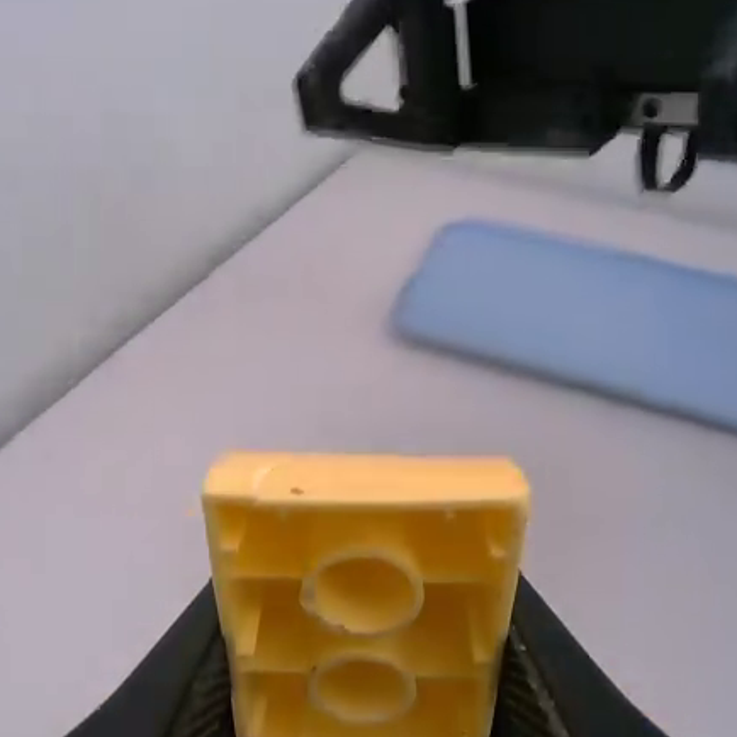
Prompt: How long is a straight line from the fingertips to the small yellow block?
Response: 26 mm

